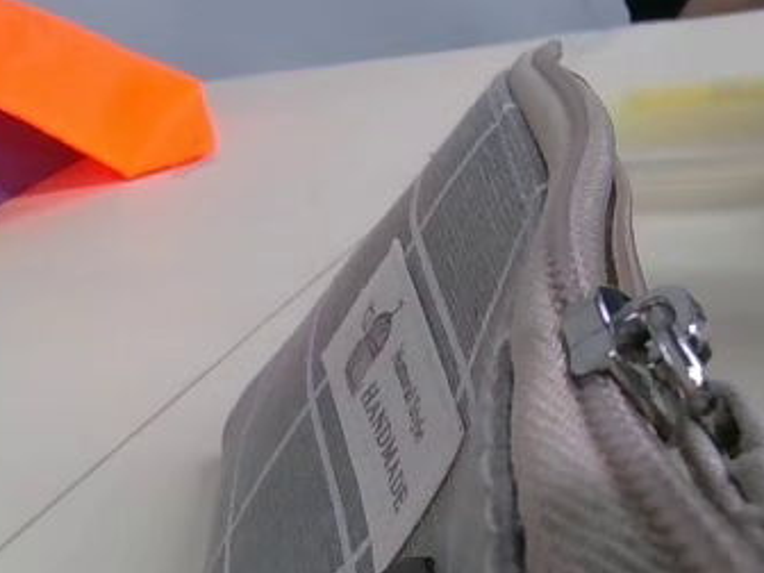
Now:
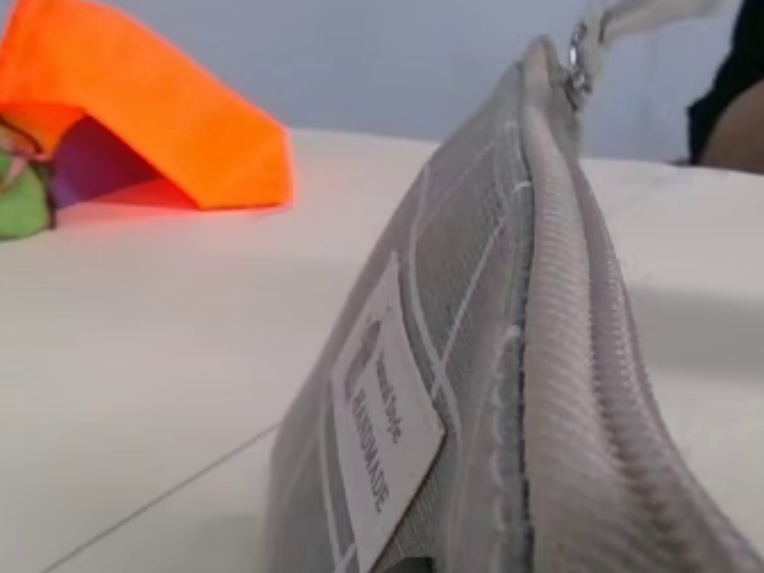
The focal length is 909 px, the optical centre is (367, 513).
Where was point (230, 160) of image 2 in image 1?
[147, 124]
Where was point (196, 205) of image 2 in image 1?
[121, 176]
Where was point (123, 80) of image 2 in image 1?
[23, 65]
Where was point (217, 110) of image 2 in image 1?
[125, 76]
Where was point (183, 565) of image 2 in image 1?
[134, 521]
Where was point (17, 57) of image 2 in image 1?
out of view
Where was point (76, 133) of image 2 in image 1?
out of view
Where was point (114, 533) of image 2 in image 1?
[66, 504]
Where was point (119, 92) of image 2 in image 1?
[20, 78]
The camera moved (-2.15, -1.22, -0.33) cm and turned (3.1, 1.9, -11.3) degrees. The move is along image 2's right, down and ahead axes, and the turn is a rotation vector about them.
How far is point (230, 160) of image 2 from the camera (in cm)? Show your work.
Same point in image 1: (147, 124)
Lens distortion: small
Without the rotation = (147, 124) rotated by (-3.1, -1.9, 11.3) degrees = (195, 141)
Shift in x = 195 - 230 = -35 px
Pixels from centre = 195 - 367 = -172 px
Depth = (focal length × move right - pixels from centre × move ahead) / shift = (909 × (-2.15) - (-172) × (-0.33)) / (-35) = (-1954.35 - 56.76) / (-35) = -2011.11 / (-35) = 57.5 cm
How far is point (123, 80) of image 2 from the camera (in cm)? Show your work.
Same point in image 1: (23, 65)
Lens distortion: too large to triangulate
Estimated depth ≈ 55.5 cm
